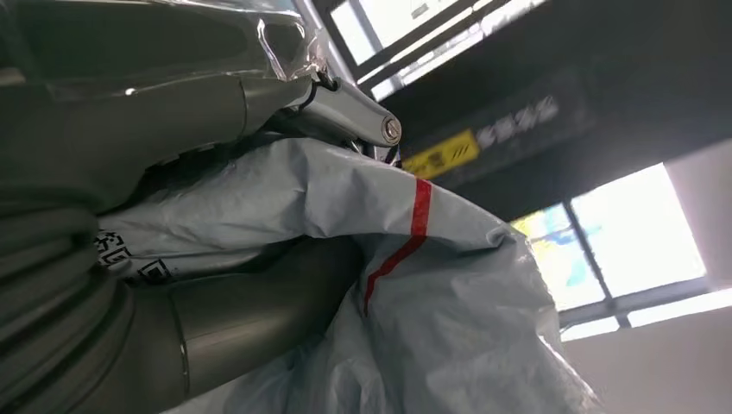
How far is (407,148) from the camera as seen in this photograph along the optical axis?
0.313m
